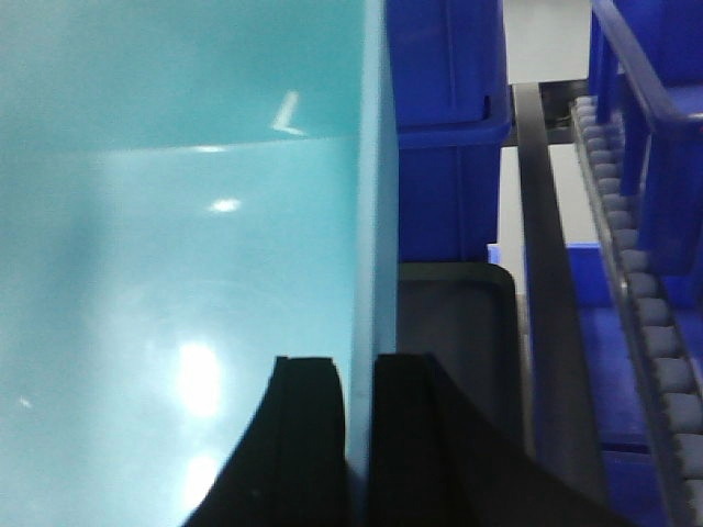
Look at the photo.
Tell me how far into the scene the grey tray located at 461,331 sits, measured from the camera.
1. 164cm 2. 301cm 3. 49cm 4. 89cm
3

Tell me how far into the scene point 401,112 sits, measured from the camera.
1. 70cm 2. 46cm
2

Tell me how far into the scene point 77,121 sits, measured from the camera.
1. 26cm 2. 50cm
1

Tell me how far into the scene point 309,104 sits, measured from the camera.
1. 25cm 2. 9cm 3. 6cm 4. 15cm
1

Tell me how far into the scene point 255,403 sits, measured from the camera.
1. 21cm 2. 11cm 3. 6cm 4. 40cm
1

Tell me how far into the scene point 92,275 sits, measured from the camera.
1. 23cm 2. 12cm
1

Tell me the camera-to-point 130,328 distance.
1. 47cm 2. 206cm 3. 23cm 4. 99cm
3

